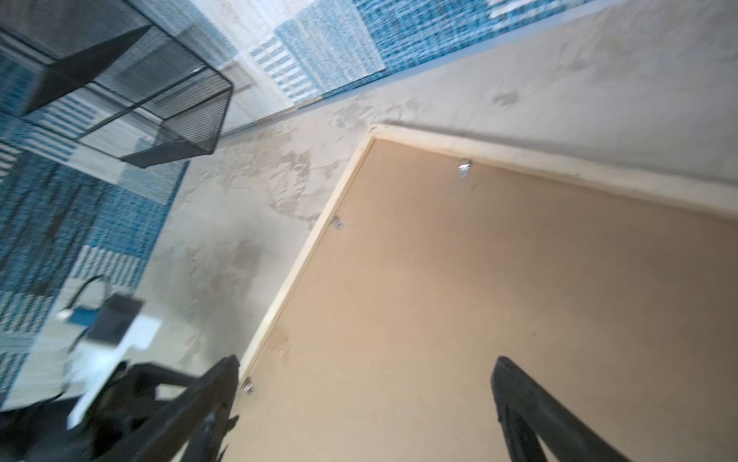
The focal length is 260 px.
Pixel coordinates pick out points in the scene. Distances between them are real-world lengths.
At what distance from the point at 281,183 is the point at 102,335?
26.0 centimetres

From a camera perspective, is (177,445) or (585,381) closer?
(177,445)

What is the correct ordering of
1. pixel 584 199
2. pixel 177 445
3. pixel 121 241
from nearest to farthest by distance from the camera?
pixel 177 445 → pixel 584 199 → pixel 121 241

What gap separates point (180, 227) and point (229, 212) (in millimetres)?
193

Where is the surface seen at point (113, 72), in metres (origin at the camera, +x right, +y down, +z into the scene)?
(-0.482, -0.279, 0.498)

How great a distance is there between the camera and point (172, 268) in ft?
1.720

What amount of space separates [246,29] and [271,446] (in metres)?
0.496

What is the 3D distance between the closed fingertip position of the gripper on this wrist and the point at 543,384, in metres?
0.145

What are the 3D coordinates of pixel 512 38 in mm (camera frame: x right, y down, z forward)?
(156, -187, 274)

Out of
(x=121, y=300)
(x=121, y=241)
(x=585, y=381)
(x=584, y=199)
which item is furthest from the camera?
(x=121, y=241)

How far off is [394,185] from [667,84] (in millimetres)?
217

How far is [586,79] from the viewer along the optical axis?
0.217 m

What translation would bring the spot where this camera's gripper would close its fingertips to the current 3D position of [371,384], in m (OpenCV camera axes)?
(0.007, 0.078, 0.133)

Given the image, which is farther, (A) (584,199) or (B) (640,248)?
(A) (584,199)

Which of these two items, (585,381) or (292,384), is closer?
(585,381)

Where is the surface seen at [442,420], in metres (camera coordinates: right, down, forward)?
(0.057, 0.132, 0.191)

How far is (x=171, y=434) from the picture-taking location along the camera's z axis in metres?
0.064

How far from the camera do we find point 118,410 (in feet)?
0.734

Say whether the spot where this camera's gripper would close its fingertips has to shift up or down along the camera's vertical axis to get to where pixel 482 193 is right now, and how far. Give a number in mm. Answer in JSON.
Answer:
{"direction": "up", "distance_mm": 79}

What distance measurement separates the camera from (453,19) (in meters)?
0.304

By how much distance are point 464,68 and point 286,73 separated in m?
0.289

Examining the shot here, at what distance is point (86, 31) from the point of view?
435mm

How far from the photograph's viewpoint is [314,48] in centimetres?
38.1

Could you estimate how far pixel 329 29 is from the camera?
0.351m

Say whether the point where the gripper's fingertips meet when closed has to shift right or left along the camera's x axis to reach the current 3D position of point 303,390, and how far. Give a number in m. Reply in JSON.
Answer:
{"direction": "left", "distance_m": 0.061}

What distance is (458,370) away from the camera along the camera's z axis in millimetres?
196

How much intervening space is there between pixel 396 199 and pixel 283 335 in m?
0.195
